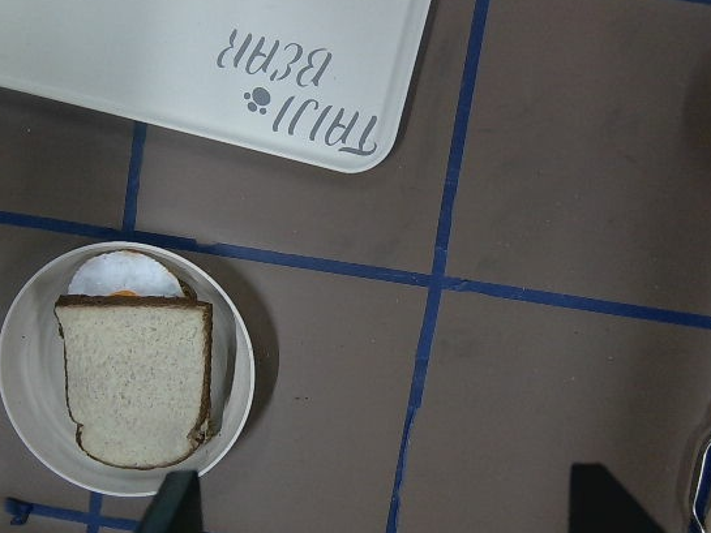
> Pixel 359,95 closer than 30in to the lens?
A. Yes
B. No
A
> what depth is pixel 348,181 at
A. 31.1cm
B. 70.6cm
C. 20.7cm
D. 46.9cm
D
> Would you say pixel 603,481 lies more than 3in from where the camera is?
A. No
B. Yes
B
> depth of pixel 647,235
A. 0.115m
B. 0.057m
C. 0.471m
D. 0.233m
C
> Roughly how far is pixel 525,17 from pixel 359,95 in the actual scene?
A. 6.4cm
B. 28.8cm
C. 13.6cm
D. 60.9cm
C
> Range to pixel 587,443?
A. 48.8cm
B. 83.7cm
A
